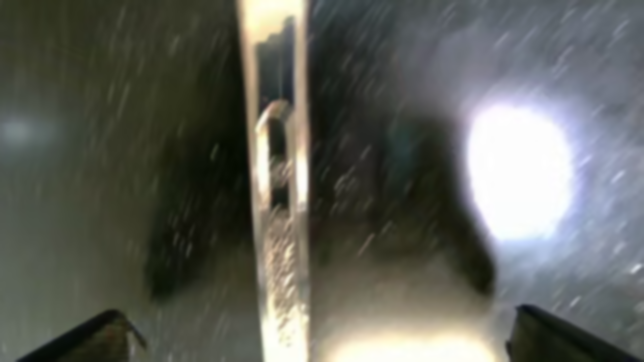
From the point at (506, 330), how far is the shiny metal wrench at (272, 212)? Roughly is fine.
7 cm
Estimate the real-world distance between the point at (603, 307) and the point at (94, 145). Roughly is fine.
14 cm
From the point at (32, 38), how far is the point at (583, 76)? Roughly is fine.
12 cm
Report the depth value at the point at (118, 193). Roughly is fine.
9 cm
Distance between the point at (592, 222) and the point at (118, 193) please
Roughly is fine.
12 cm
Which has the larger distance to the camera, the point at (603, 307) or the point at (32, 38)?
the point at (603, 307)
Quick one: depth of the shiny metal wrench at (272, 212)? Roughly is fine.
10 cm
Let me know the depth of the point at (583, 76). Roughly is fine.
9 cm
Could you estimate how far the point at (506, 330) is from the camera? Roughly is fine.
11 cm
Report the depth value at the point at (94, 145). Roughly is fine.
9 cm
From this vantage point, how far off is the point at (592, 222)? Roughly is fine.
10 cm
